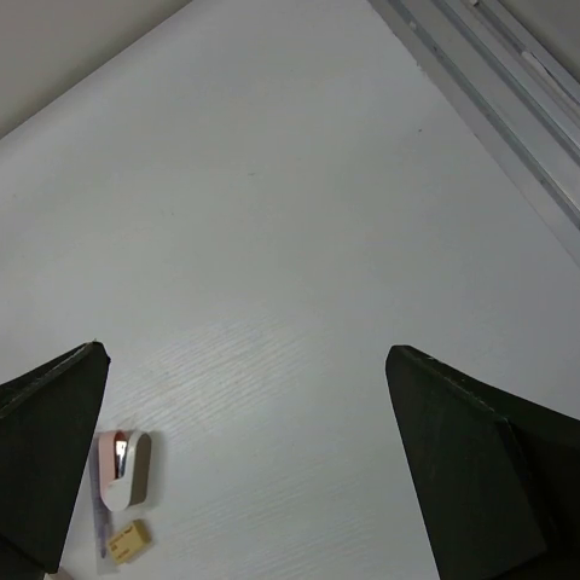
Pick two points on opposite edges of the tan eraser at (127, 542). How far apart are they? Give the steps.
Physical span ≈ 3.8 cm
Edges: (110, 556), (146, 529)
Span in the image = √((146 − 110)² + (556 − 529)²) = 45 px
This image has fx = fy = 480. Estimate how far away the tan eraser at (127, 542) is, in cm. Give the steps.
Depth = focal length × physical span ÷ span in the image = 480 × 3.8 ÷ 45 = 40.5 cm
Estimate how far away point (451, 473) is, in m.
0.102
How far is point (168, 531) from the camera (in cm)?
39.5
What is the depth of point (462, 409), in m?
0.096
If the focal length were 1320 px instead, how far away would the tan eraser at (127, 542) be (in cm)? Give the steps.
Depth = focal length × physical span ÷ span in the image = 1320 × 3.8 ÷ 45 = 111.5 cm
